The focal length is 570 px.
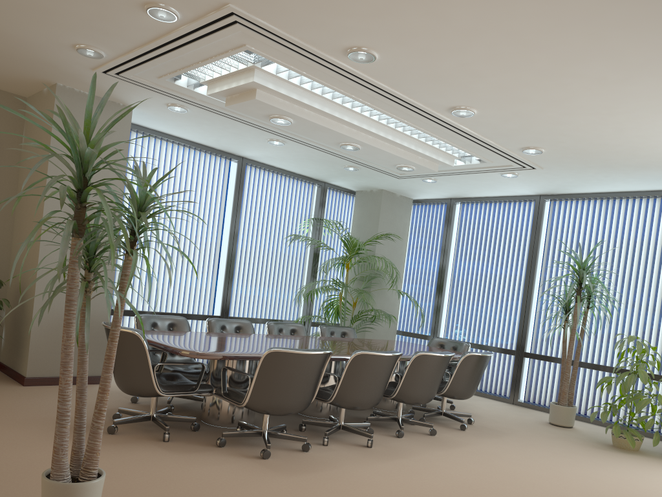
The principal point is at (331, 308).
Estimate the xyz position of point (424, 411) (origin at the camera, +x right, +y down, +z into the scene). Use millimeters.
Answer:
(1069, 1166, 6522)

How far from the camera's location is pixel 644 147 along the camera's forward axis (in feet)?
18.0

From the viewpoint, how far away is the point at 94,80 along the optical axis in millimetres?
2148

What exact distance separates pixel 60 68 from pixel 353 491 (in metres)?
4.53

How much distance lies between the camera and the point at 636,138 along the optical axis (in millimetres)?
5223

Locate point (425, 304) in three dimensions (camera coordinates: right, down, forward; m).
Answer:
(1.60, -0.08, 9.67)

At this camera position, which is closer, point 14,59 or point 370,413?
point 14,59

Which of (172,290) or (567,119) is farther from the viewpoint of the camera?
(172,290)

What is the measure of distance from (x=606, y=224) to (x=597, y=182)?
0.83 m

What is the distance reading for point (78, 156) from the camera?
2.22m

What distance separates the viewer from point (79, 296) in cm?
227

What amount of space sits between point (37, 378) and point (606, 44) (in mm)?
5718

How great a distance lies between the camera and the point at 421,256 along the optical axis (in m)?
9.76

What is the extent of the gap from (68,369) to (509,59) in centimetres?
341

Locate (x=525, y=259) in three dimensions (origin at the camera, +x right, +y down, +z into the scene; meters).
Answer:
(2.86, -0.72, 8.38)

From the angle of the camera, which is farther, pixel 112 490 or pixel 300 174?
pixel 300 174

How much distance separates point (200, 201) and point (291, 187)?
5.31 ft

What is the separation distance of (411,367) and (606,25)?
314 centimetres

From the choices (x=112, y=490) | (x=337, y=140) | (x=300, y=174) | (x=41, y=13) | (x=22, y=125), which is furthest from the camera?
(x=300, y=174)

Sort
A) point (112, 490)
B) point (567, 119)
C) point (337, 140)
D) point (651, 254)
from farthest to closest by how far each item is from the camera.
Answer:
point (651, 254) > point (337, 140) > point (567, 119) > point (112, 490)

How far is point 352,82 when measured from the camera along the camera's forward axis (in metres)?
4.66

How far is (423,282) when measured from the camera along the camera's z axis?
9.73 metres

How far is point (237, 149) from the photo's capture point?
7.63m
